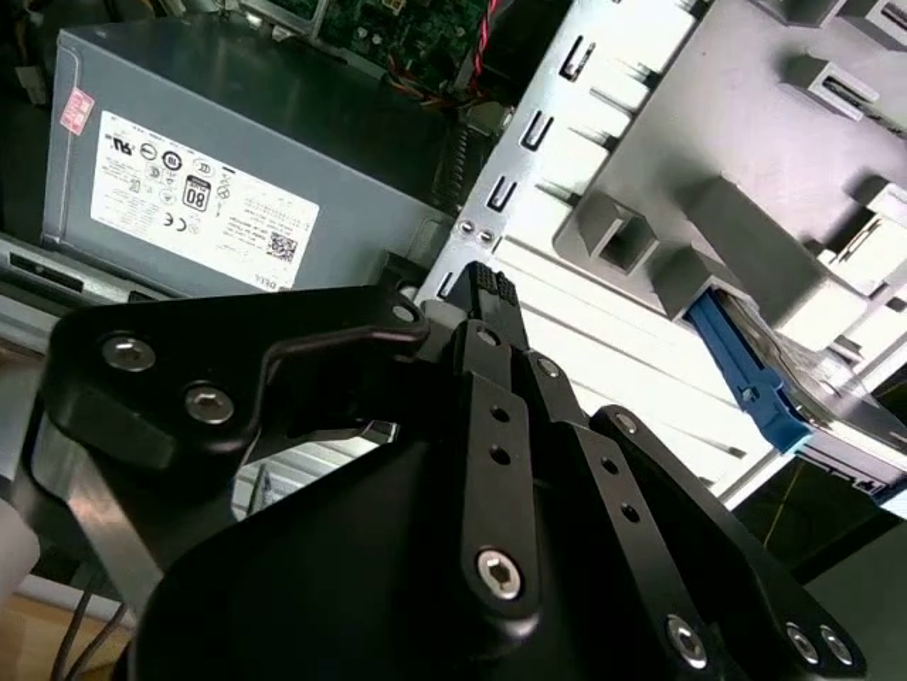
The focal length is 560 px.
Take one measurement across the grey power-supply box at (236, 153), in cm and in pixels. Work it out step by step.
Actual size ≈ 15.4 cm
Edges: (49, 159), (443, 148)
Size in the image = √((443 - 49)² + (159 - 148)²) = 394 px
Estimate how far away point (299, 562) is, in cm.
6.3
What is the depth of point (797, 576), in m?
1.766
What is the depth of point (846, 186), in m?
0.335
